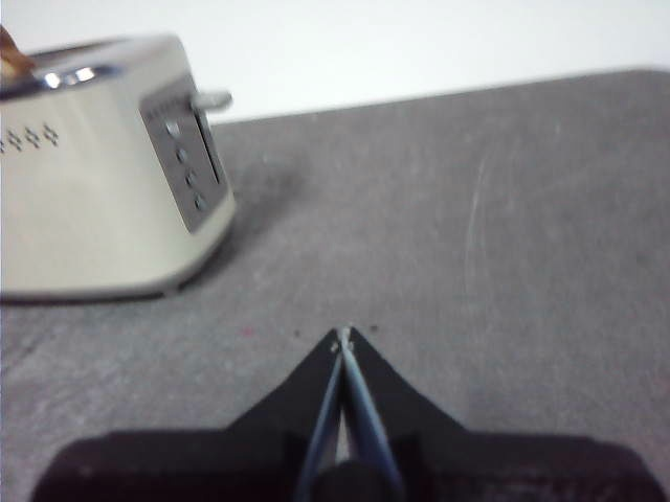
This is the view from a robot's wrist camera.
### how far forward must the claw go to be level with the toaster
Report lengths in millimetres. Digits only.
215

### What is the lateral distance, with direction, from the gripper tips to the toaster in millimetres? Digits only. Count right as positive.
-156

